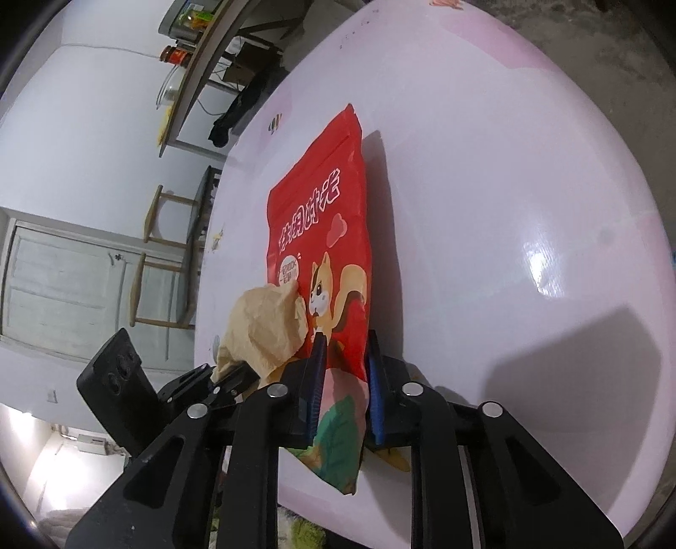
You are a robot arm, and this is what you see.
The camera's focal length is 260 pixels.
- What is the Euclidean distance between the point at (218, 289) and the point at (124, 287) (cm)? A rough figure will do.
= 165
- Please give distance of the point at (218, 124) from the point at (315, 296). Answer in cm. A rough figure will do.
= 145
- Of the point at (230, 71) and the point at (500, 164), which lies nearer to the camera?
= point at (500, 164)
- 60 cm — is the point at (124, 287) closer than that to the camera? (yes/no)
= No.
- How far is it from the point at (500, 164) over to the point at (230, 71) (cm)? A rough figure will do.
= 199
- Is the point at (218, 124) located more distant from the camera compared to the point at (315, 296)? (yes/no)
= Yes.
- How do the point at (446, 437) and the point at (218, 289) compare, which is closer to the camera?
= point at (446, 437)
